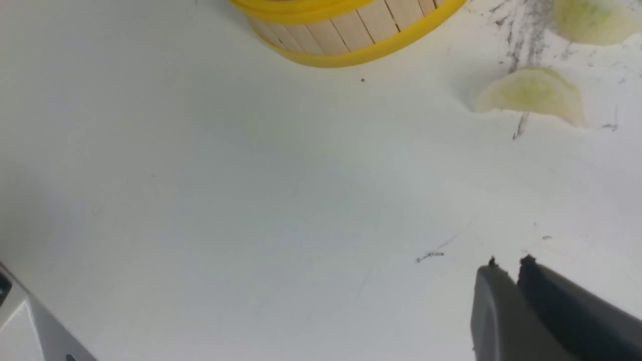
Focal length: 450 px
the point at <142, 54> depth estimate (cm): 48.8
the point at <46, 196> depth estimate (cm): 48.2
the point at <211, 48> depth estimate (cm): 43.8
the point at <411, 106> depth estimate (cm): 31.5
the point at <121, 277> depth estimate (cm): 39.1
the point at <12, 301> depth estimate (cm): 44.5
